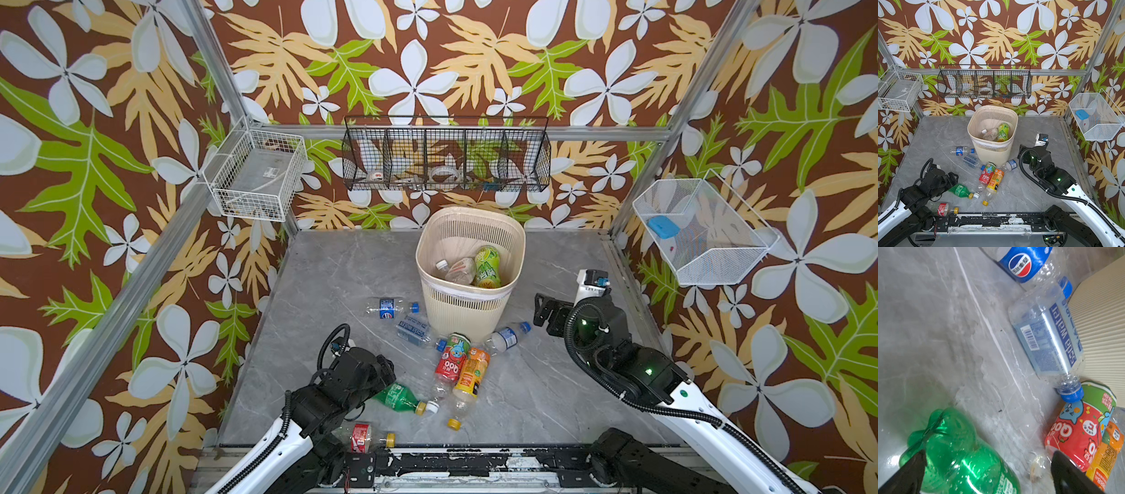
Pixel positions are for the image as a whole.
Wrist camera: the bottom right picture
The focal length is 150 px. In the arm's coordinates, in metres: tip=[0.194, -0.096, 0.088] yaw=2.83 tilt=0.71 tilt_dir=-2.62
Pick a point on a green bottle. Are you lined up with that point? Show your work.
Green bottle: at (960, 463)
Going straight down, the gripper lands at: (967, 444)
Error right in the picture: about -0.007 m
Error up in the picture: about -0.012 m
Picture right, in the arm's axes = (cos(yaw), sin(yaw)) = (cos(2.83), sin(2.83)) = (-0.952, 0.307)
Picture up, in the arm's axes = (-sin(yaw), cos(yaw)) = (-0.307, -0.952)
Move = error right * picture right + error up * picture up = -0.007 * (-0.952, 0.307) + (-0.012) * (-0.307, -0.952) = (0.010, 0.009) m
Goal = tip + move = (0.194, -0.096) + (0.010, 0.009) = (0.204, -0.087) m
Distance to move = sqrt(0.010^2 + 0.009^2) = 0.013 m
Lined up (within 0.02 m)? 0.013 < 0.02, so yes
